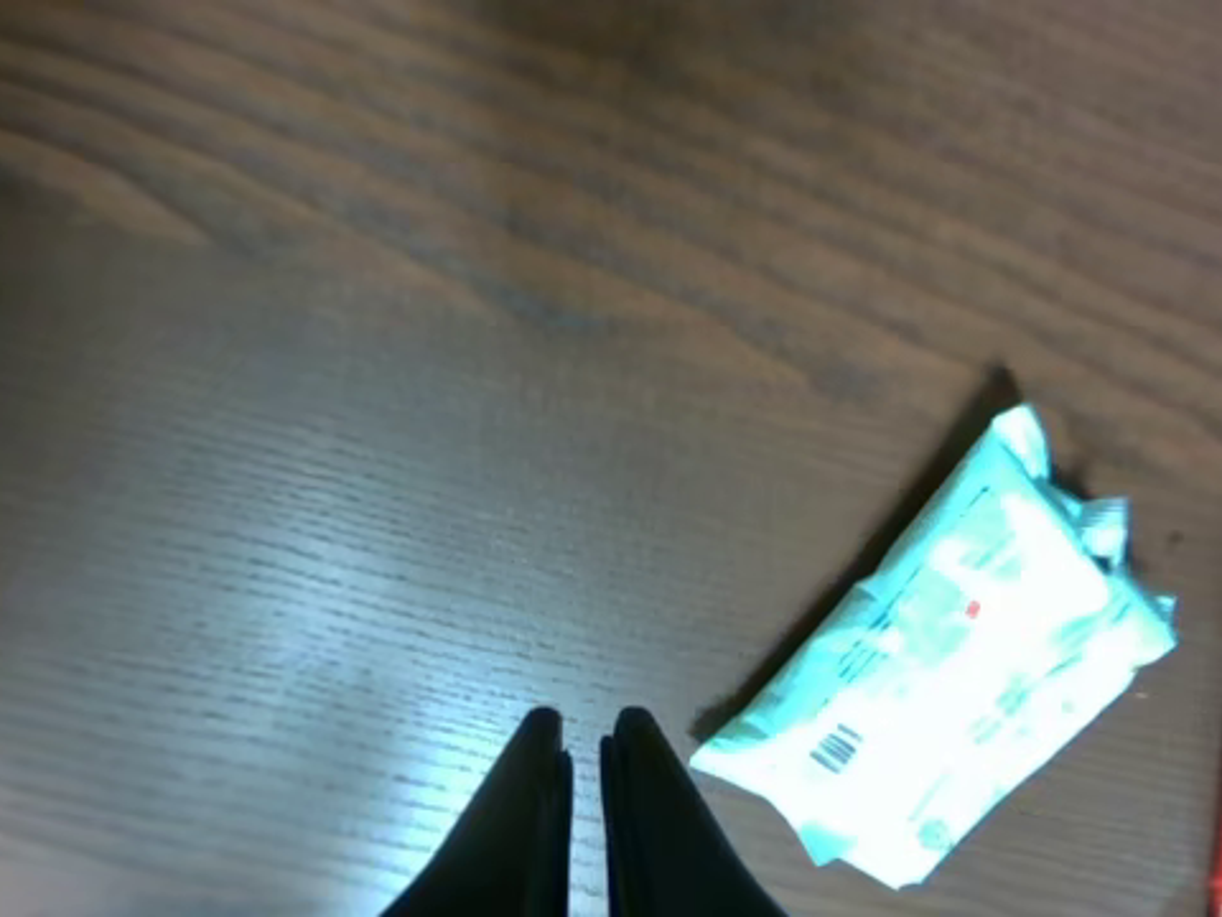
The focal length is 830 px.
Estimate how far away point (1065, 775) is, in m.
0.263
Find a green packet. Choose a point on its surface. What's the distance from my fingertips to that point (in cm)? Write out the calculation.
Where the fingertips would meet: pixel (569, 752), depth ≈ 9.5 cm
Green packet: pixel (994, 635), depth ≈ 22.5 cm
Ahead = object depth − fingertip depth = 22.5 − 9.5 = 13.0 cm
Right of the fingertips ≈ 11.5 cm
Down from the fingertips ≈ 1.4 cm
Total distance = √(ahead² + right² + down²) = √(13.0² + 11.5² + 1.4²) = 17.4 cm
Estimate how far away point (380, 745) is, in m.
0.238
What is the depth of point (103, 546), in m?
0.219
